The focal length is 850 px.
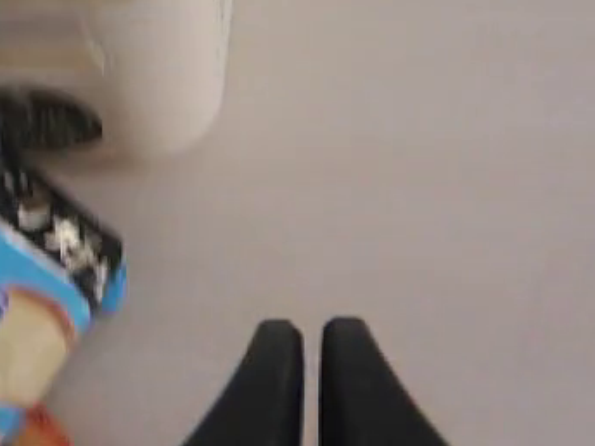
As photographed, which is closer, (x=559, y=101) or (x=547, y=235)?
(x=547, y=235)

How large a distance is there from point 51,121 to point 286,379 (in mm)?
330

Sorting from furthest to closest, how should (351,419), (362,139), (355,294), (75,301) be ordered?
1. (362,139)
2. (355,294)
3. (75,301)
4. (351,419)

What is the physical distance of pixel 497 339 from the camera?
0.399m

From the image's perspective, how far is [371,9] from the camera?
1.672 ft

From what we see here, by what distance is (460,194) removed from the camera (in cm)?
43.9

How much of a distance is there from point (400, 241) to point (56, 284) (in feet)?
0.543

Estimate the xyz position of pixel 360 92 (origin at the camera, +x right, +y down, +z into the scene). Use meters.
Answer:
(0.036, -0.074, 0.476)

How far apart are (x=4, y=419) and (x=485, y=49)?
1.057 ft

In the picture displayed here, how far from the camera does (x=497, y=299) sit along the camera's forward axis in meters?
0.409

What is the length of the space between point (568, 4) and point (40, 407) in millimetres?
370

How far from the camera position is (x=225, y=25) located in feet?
1.522

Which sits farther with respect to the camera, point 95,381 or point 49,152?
point 49,152

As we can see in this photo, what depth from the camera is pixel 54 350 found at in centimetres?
35.9

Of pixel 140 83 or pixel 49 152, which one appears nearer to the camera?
pixel 140 83

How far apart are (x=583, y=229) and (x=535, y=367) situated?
0.080m

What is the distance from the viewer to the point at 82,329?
37.4 cm

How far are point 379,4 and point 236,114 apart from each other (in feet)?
0.395

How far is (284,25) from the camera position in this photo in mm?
504

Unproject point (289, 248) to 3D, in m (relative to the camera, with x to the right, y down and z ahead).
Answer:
(-0.004, 0.012, 0.426)

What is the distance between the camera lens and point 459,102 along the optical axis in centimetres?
47.0

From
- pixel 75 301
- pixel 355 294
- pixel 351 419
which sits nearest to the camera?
pixel 351 419

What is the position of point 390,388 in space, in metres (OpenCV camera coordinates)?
(0.010, 0.018, 0.097)
